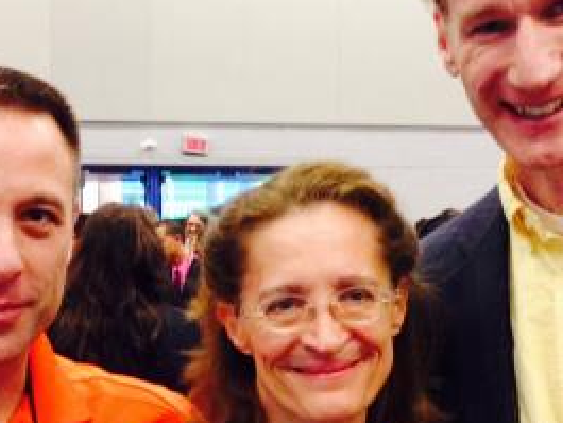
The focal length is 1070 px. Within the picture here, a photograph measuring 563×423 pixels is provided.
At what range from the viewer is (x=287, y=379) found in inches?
70.5

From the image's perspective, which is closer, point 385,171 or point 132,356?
point 132,356

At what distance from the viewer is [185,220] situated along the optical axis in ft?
33.3

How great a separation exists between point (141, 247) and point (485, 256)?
2.46m

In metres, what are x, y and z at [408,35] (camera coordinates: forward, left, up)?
(11.36, -1.34, 1.86)

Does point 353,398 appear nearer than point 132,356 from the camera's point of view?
Yes

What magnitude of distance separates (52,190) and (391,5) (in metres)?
9.92

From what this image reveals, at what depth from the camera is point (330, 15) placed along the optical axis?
36.8 ft

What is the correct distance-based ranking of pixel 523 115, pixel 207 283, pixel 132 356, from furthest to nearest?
1. pixel 132 356
2. pixel 207 283
3. pixel 523 115

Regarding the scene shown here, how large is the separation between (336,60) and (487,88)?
971 centimetres

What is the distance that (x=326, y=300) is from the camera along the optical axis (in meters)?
1.79

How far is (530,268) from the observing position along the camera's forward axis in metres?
1.80

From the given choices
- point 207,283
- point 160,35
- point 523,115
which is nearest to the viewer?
point 523,115

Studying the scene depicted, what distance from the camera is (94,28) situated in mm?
10812

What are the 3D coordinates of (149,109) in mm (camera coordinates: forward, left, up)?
(10935, 1340, 1034)

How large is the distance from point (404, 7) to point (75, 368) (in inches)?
383

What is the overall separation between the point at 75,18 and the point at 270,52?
2006 mm

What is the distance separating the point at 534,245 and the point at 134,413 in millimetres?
787

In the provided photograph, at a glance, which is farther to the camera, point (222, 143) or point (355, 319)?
point (222, 143)

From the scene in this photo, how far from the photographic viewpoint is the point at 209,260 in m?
1.92

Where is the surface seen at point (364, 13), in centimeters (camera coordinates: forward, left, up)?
(1127, -87, 206)

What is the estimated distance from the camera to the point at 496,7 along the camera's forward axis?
160cm

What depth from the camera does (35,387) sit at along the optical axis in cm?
185
